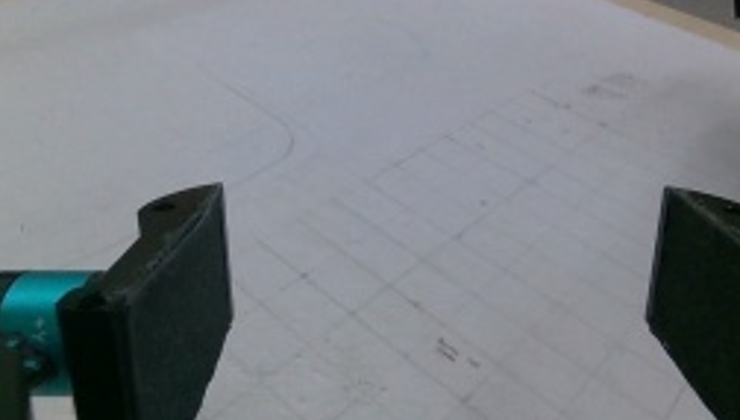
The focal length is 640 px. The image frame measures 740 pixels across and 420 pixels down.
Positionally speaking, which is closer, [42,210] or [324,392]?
[324,392]

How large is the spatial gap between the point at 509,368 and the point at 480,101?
0.589 ft

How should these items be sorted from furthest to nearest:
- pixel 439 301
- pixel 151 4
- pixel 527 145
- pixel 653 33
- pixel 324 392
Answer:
pixel 653 33
pixel 151 4
pixel 527 145
pixel 439 301
pixel 324 392

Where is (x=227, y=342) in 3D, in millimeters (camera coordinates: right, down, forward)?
(-45, 42, 203)

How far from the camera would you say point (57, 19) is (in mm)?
368

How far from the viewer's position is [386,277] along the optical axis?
0.234 meters

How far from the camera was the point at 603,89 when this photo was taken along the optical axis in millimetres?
379

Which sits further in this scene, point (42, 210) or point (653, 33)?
point (653, 33)

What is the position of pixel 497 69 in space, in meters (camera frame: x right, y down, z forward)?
(0.077, -0.085, 0.383)

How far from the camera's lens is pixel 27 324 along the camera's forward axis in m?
0.077

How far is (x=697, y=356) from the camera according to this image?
8.9 centimetres

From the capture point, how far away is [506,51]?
0.406m

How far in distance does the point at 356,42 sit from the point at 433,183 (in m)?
0.146

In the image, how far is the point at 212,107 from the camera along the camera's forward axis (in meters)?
0.312

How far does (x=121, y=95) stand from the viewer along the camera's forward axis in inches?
12.20

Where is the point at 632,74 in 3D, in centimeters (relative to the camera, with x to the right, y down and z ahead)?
(16.7, -8.6, 39.9)

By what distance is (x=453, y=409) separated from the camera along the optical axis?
193mm

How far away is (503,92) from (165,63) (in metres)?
0.186

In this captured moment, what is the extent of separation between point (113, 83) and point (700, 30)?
430 millimetres

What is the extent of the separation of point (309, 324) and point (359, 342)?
0.058 ft

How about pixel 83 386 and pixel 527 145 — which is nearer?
pixel 83 386

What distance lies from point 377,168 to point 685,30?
1.062ft

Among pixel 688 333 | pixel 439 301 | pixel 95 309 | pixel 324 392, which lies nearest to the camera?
pixel 95 309
